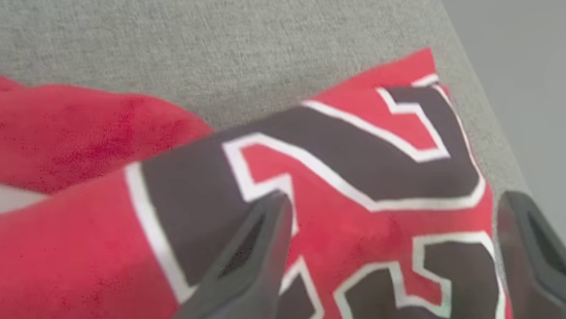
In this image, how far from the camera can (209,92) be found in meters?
0.230

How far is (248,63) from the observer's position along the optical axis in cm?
24.1

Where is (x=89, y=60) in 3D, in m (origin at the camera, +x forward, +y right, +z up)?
(0.224, -0.078, 0.041)

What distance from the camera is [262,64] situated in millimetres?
243

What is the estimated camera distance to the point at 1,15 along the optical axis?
0.224 meters

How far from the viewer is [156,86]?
0.225 metres

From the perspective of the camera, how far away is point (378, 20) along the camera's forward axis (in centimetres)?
27.3

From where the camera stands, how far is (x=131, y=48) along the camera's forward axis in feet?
0.757

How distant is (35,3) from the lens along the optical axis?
0.752 ft

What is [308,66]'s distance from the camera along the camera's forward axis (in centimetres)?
24.9
